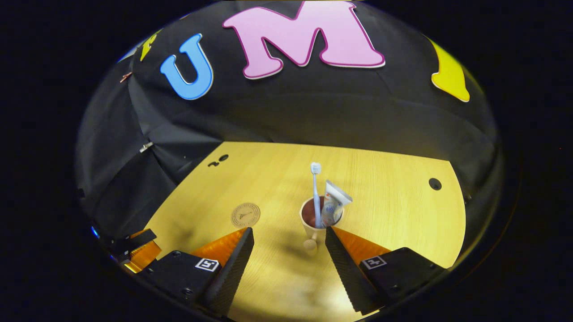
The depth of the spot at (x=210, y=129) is 0.636m.
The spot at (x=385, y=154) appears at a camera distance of 0.408m.
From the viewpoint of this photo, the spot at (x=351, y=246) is 0.091m away.
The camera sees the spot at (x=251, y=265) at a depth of 0.235m.
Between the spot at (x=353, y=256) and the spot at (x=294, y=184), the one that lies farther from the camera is the spot at (x=294, y=184).
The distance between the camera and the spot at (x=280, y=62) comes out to 0.276m.
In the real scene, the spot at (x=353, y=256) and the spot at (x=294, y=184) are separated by 0.337m, point to point.
